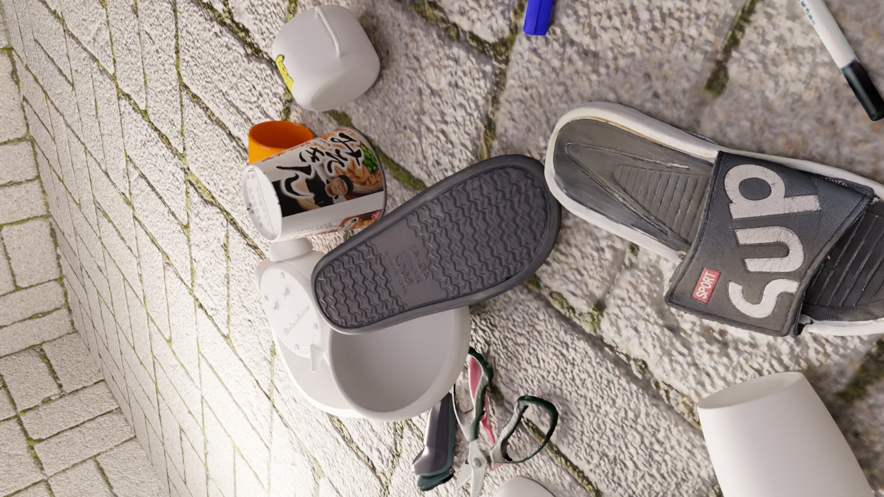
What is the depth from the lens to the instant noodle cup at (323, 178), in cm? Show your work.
Edge pixels: (250, 218), (381, 166)
True size parallel to the image plane ≈ 15.8 cm
Apparent size = sqrt((381 - 250)^2 + (218 - 166)^2) = 141 px
Focal length ≈ 630 px
Distance from the camera = focal length * true size / apparent size = 630 * 15.8 / 141 = 70.6 cm
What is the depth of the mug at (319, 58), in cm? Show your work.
Edge pixels: (300, 12), (349, 102)
True size parallel to the image plane ≈ 10.1 cm
Apparent size = sqrt((349 - 300)^2 + (102 - 12)^2) = 102 px
Distance from the camera = focal length * true size / apparent size = 630 * 10.1 / 102 = 62.4 cm
